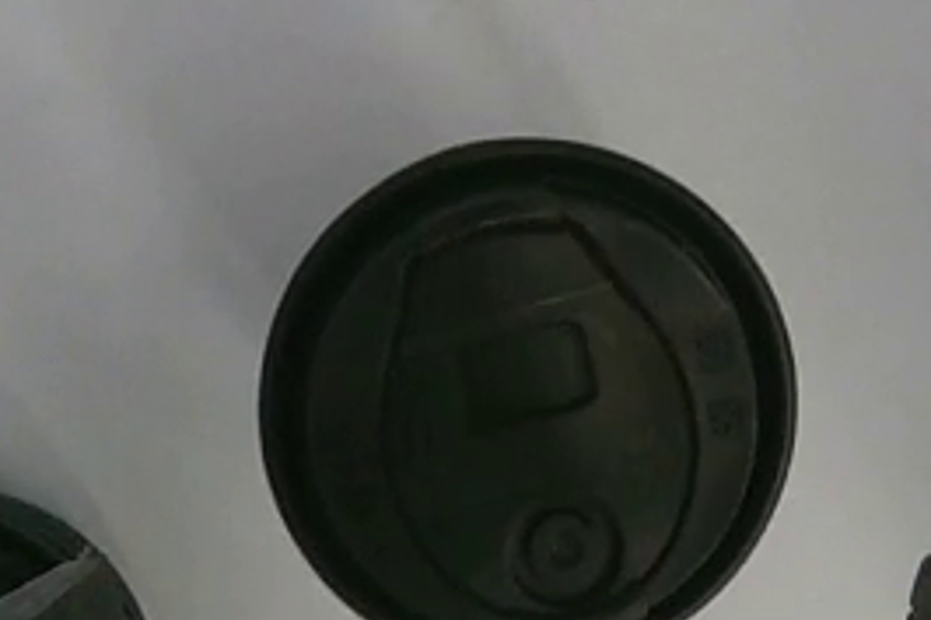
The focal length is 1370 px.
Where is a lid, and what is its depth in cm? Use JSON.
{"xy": [526, 404], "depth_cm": 21.0}
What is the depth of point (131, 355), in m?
0.307
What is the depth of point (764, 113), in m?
0.307
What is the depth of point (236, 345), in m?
0.308
